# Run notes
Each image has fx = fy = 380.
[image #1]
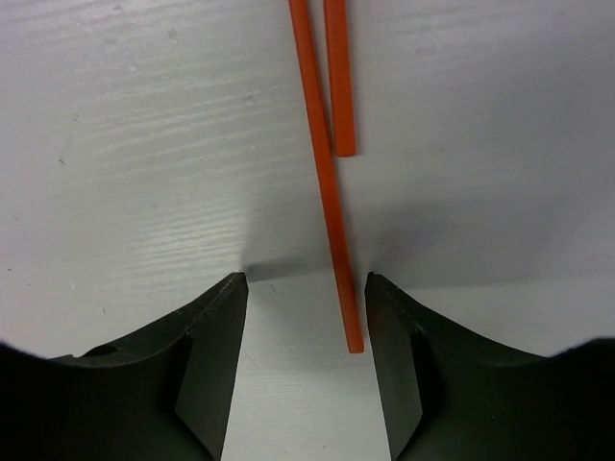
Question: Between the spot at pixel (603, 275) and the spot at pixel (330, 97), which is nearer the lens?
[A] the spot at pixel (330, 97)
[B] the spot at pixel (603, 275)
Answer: A

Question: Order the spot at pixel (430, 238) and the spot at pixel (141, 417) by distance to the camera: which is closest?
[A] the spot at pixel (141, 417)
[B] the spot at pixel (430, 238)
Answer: A

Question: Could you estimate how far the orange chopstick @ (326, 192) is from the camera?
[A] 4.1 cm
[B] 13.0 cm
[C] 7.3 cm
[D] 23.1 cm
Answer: B

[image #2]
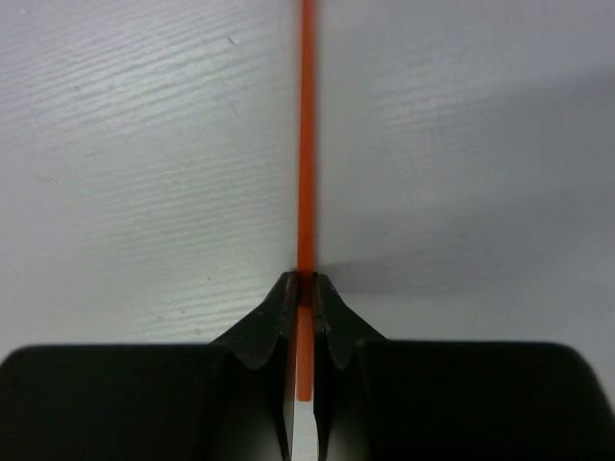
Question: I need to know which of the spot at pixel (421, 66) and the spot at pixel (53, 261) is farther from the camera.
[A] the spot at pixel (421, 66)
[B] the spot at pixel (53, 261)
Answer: B

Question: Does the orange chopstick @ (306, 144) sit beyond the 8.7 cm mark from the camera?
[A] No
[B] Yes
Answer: B

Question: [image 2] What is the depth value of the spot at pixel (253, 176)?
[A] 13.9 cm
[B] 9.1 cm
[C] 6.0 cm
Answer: A

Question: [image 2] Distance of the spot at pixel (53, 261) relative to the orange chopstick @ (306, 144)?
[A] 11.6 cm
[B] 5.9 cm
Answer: A

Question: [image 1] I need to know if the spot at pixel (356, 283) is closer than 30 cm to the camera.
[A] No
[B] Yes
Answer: B

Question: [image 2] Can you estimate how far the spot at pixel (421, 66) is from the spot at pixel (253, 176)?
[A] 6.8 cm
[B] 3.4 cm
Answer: A

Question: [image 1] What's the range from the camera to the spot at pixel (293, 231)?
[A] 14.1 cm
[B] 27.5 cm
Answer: A

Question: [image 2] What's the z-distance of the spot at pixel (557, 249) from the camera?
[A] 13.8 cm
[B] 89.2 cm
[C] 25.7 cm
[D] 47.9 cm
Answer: A

